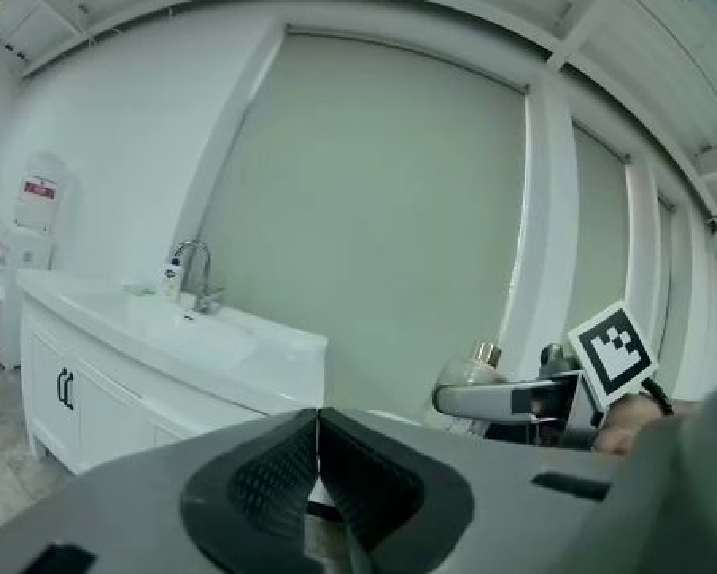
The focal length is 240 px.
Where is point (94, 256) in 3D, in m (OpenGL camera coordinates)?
(-1.358, 0.174, -0.796)

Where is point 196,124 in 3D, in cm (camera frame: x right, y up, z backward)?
(-75.6, 81.6, -87.8)

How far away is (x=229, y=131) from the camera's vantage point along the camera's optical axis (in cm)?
100.9

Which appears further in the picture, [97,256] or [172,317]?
[97,256]

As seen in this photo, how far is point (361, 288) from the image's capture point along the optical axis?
1.084 meters

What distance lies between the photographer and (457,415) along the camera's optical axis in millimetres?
188

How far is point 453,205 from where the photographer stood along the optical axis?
1.167 meters

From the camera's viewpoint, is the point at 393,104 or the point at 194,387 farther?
the point at 393,104

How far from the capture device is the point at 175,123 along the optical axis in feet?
2.846

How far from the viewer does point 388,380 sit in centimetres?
107.6

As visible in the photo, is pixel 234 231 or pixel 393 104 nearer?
pixel 234 231

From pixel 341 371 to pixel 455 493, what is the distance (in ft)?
3.471

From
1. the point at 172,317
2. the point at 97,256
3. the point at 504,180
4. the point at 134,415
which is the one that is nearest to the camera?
the point at 134,415

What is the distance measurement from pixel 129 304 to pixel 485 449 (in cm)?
112.4

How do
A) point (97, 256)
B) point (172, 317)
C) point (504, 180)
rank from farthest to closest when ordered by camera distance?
point (504, 180), point (97, 256), point (172, 317)

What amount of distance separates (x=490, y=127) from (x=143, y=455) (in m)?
1.773

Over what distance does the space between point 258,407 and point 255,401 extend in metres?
0.014

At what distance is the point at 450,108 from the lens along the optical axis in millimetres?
1214

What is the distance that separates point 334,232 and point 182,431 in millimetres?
942

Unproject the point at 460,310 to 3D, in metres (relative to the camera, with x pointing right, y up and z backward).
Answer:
(0.488, -0.111, -1.136)

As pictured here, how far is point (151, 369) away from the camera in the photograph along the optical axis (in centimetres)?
37.3

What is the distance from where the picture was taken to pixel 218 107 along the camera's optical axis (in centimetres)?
89.3

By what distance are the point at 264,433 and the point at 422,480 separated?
0.055m
